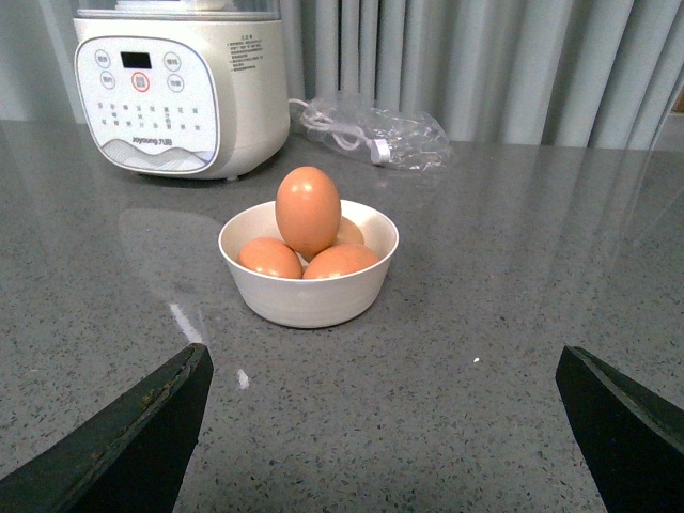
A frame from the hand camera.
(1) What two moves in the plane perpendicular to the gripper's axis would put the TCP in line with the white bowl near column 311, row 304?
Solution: Aligning the claw with the white bowl near column 311, row 304 in the gripper's frame takes 1.1 inches to the left and 3.1 inches down.
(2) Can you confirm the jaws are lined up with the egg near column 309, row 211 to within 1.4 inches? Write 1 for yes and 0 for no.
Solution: 0
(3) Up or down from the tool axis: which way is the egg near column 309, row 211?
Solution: In the gripper frame, pointing straight at the egg near column 309, row 211 requires the gripper to move down.
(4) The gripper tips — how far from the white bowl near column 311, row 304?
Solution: The fingertips are 6.1 inches from the white bowl near column 311, row 304.
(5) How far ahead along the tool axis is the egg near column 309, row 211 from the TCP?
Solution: About 6.7 inches, forward only.
